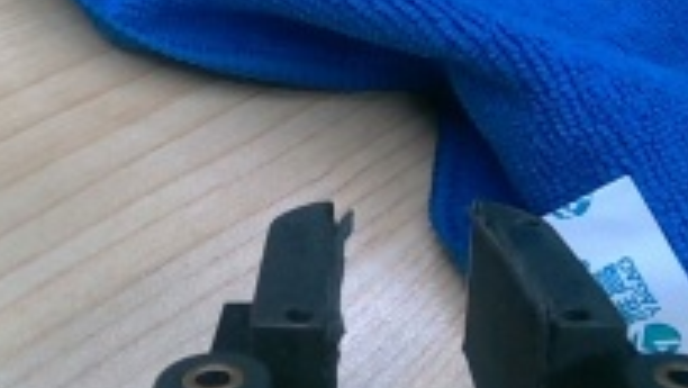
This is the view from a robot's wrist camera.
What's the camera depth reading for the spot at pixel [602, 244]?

12.6 centimetres.

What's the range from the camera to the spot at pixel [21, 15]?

17.2 centimetres.

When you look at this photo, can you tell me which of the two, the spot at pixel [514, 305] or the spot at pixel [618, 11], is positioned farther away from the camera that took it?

The spot at pixel [618, 11].

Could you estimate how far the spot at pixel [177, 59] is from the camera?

16.9 centimetres.

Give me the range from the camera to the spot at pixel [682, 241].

13.5 centimetres.

